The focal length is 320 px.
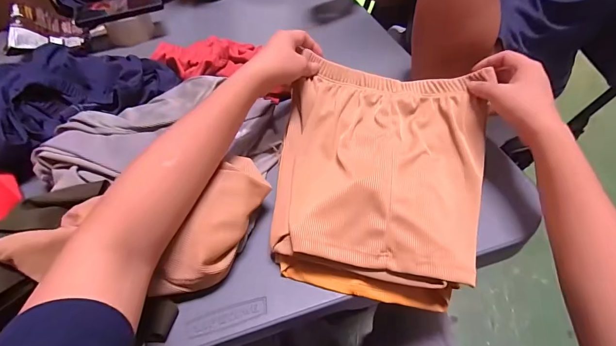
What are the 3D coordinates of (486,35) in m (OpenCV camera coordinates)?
(0.223, -0.173, 0.405)

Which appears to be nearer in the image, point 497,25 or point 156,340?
point 156,340

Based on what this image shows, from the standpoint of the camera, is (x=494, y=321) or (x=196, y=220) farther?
(x=494, y=321)

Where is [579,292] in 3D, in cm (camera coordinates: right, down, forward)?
(23.2, 10.3, 27.6)

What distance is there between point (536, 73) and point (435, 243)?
8.27 inches

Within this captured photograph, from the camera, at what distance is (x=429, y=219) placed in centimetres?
31.2

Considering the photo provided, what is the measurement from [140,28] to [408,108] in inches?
20.60

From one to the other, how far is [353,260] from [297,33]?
0.277m

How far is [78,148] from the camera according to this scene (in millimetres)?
382

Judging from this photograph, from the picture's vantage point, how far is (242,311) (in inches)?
12.13

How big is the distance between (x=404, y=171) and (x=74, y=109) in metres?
0.426

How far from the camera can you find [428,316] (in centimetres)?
51.4

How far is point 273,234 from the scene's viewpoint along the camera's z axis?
326 millimetres

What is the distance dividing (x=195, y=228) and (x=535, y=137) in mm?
338

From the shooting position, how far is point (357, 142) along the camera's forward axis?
371mm

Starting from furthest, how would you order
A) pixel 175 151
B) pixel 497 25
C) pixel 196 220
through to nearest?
pixel 497 25
pixel 196 220
pixel 175 151

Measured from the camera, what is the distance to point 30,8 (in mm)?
568

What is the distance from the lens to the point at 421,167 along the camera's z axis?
0.352 meters

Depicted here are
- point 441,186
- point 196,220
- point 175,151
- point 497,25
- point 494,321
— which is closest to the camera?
point 175,151

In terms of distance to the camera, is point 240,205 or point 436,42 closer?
point 240,205

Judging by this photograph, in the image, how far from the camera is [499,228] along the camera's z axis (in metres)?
0.355

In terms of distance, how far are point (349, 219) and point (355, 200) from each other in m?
0.019

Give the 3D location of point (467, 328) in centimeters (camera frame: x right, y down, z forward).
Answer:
(46.3, 45.1, 93.6)
